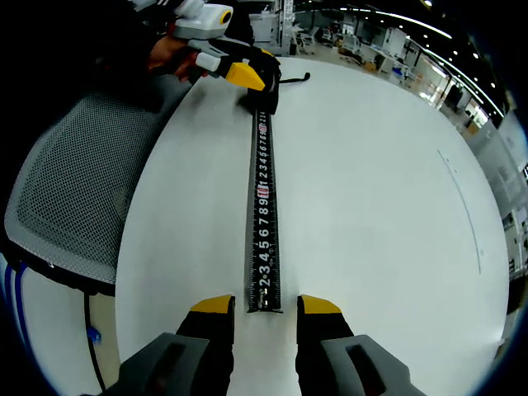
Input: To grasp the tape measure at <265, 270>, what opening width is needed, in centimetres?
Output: The real width of the tape measure at <265, 270> is roughly 2.5 centimetres.
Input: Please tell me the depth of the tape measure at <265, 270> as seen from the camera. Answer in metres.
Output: From where the picture was taken, the tape measure at <265, 270> is about 0.131 metres away.
